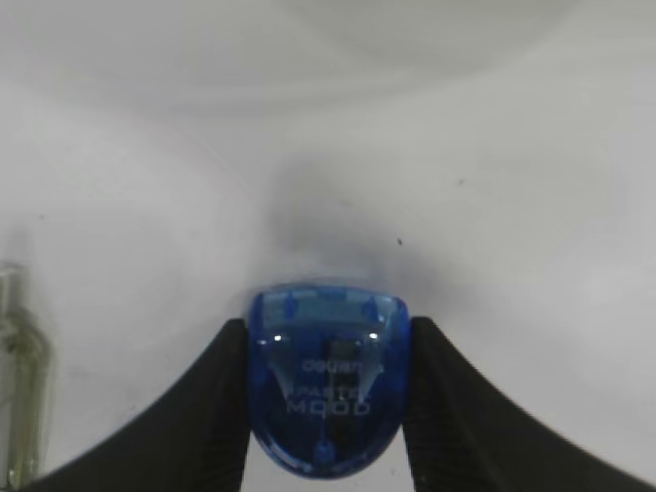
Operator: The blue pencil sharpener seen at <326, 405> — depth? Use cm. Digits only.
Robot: 10.5
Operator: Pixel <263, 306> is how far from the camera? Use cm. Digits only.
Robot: 10.9
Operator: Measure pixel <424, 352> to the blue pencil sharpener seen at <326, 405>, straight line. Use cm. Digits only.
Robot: 2.4
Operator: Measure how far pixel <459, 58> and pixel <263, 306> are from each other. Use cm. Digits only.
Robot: 7.2
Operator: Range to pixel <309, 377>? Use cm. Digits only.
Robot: 10.5
